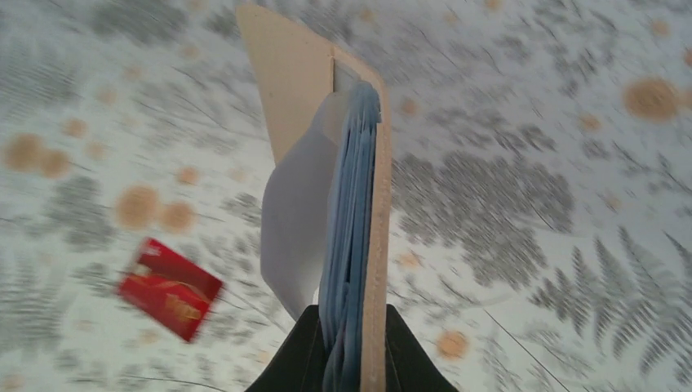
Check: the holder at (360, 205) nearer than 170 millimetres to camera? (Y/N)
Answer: Y
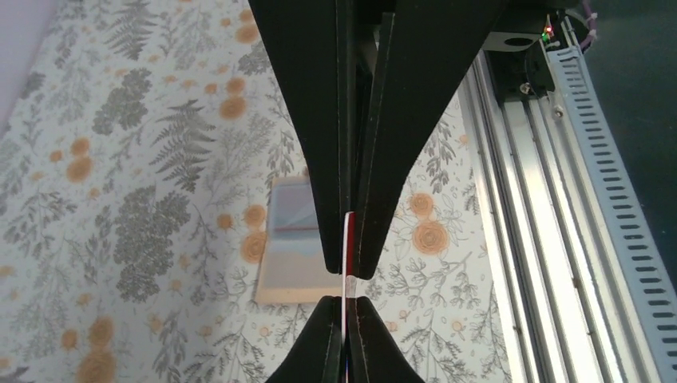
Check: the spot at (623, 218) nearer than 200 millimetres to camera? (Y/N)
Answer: N
